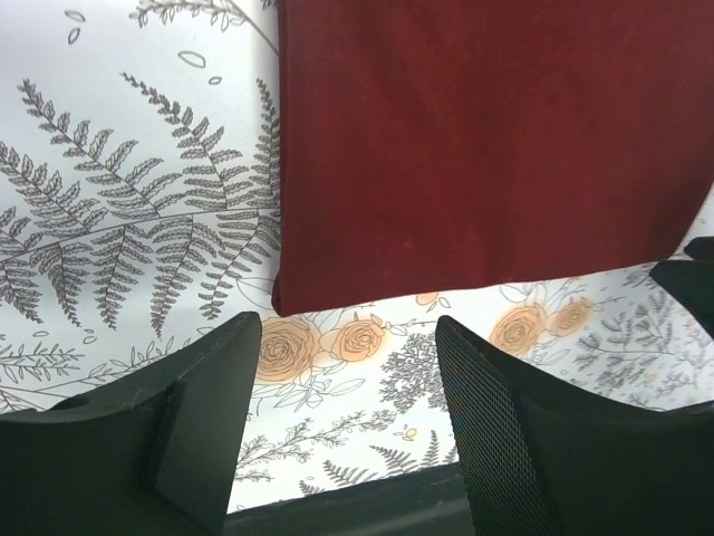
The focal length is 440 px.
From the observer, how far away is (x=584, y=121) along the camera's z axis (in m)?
0.195

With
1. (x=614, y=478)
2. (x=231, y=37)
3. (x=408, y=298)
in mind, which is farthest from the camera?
(x=408, y=298)

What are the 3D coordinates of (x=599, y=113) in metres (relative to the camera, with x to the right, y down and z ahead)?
(0.114, -0.072, 0.197)

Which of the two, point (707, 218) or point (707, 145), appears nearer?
point (707, 145)

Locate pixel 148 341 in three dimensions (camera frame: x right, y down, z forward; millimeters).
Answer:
(-85, 29, 185)

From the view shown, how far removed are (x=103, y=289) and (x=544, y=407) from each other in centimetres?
16.1

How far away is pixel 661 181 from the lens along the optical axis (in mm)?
231

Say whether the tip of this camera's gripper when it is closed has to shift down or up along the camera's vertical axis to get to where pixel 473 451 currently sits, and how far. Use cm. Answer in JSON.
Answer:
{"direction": "down", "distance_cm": 2.4}

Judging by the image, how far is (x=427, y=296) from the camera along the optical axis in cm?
22.8

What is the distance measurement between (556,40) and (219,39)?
0.129 m

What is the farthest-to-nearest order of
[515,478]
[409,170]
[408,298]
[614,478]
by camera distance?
[408,298]
[409,170]
[515,478]
[614,478]

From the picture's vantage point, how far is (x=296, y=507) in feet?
0.890

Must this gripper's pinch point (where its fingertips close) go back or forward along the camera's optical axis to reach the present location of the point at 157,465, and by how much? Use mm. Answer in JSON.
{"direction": "back", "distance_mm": 76}

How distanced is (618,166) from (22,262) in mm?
263

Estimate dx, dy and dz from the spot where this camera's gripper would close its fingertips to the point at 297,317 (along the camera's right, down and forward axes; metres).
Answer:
(-0.022, 0.003, 0.056)

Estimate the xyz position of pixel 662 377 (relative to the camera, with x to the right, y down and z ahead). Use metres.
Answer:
(0.259, 0.087, 0.356)

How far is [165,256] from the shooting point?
17.1 cm

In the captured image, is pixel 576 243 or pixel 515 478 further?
pixel 576 243

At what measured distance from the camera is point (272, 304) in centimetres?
19.0

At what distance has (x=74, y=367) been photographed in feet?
0.587

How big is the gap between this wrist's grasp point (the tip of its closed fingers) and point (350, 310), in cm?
6.5

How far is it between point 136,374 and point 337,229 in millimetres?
106

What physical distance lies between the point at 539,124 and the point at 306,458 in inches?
8.37

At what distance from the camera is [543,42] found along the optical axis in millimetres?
170

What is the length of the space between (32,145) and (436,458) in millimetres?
283

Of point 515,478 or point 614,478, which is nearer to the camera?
point 614,478

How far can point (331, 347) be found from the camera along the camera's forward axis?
221 millimetres
